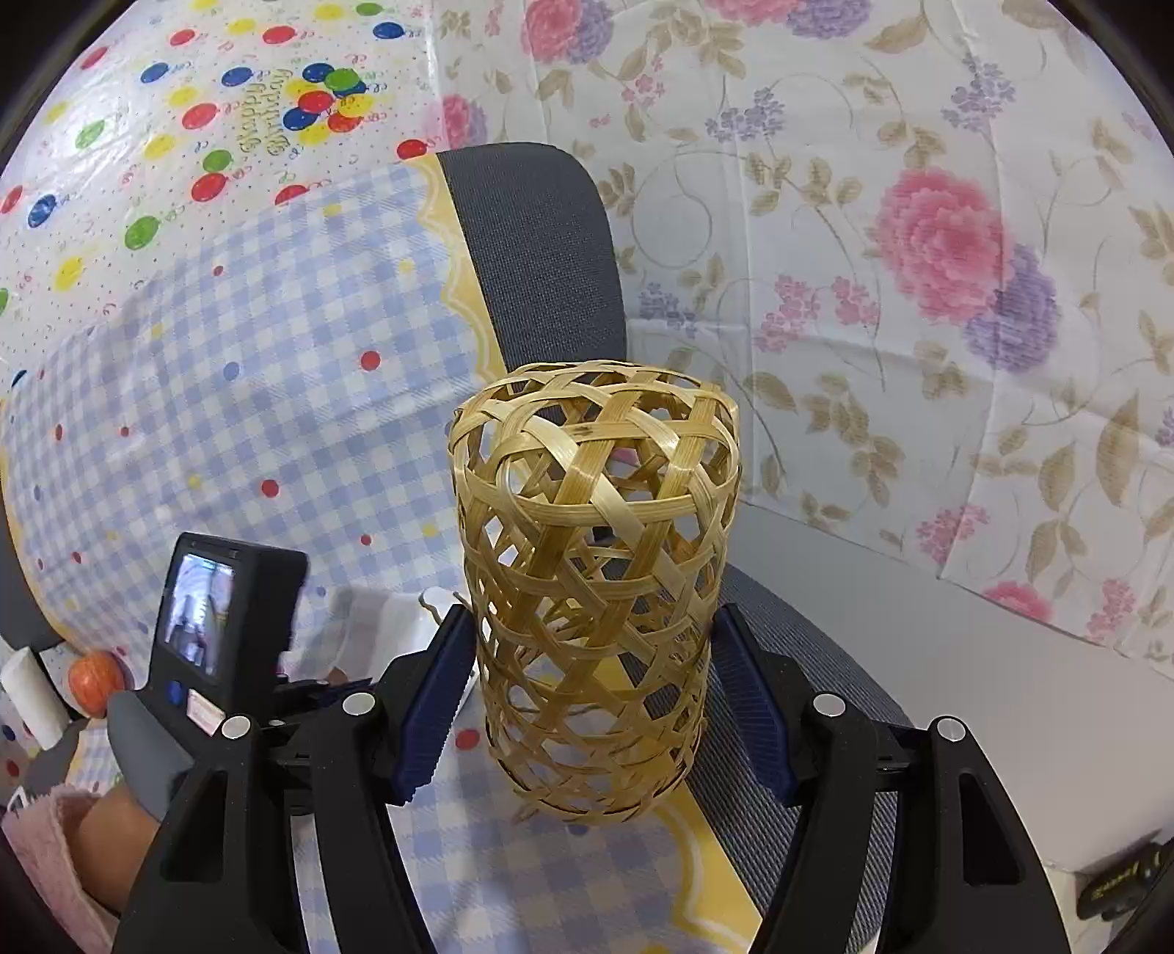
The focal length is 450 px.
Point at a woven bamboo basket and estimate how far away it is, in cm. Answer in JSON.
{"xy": [593, 572], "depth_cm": 9.2}
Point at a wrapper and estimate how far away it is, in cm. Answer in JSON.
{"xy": [367, 615], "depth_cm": 30.1}
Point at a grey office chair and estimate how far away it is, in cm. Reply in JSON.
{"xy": [536, 257], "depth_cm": 31.1}
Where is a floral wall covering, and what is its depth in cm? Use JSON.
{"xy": [916, 257], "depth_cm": 22.3}
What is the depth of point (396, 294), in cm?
28.9
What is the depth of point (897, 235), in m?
0.226
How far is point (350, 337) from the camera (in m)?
0.286
